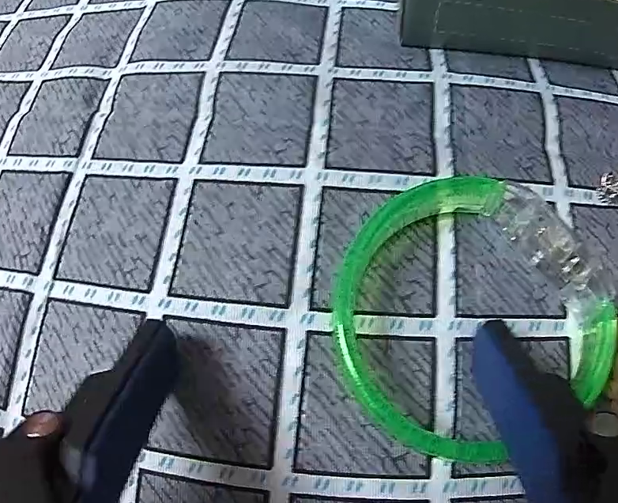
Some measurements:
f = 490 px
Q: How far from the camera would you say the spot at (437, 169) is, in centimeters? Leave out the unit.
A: 14.3
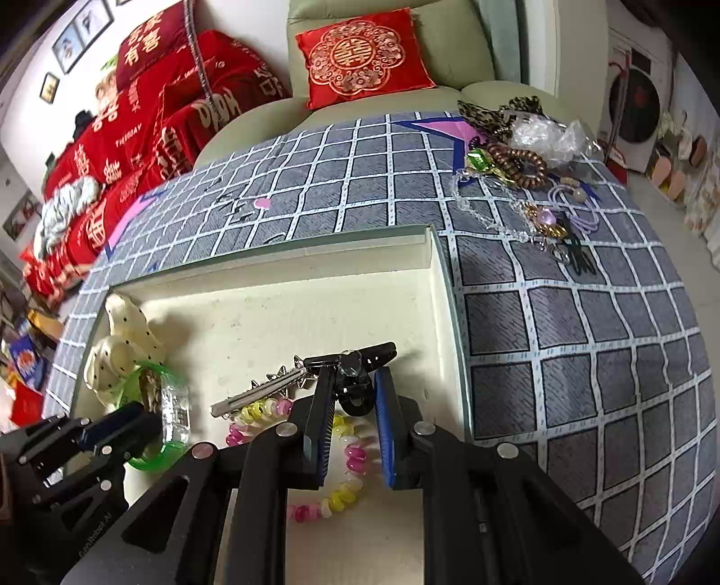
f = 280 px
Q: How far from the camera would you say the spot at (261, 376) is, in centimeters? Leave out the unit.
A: 14.7
